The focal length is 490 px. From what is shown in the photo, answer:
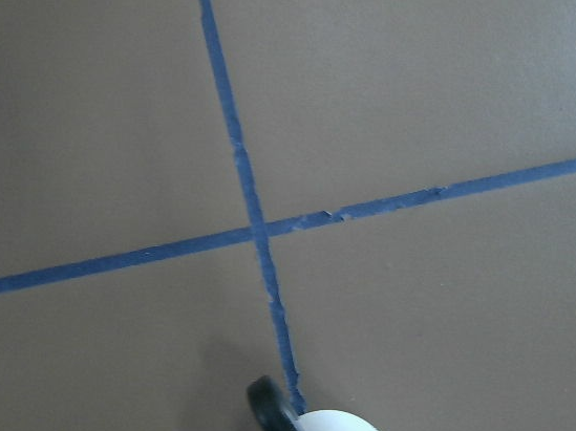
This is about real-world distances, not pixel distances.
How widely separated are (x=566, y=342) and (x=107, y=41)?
1.239ft

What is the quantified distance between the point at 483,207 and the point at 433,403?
5.38 inches

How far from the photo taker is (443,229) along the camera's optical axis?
1.098 feet

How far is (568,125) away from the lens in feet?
1.158

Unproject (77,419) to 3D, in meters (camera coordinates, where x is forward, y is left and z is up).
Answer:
(0.302, 0.131, -0.127)

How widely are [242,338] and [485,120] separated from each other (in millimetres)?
229

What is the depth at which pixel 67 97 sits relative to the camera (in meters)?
0.335

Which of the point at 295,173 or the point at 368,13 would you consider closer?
the point at 295,173

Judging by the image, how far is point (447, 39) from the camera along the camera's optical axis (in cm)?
35.8

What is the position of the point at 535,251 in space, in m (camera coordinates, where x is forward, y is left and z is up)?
(0.336, -0.171, -0.025)

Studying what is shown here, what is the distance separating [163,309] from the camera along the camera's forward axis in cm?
31.5

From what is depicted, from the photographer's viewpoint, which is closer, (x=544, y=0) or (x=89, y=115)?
(x=89, y=115)

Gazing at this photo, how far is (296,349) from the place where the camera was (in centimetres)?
31.6

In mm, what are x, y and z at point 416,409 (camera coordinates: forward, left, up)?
(314, -83, -126)

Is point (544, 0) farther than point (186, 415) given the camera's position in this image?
Yes

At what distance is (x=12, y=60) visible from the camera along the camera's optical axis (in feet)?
1.106

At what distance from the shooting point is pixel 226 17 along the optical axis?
0.351 metres

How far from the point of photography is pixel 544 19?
14.40 inches

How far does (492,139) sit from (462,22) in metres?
0.092

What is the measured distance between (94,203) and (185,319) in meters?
0.097

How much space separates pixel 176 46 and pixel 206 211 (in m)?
0.120
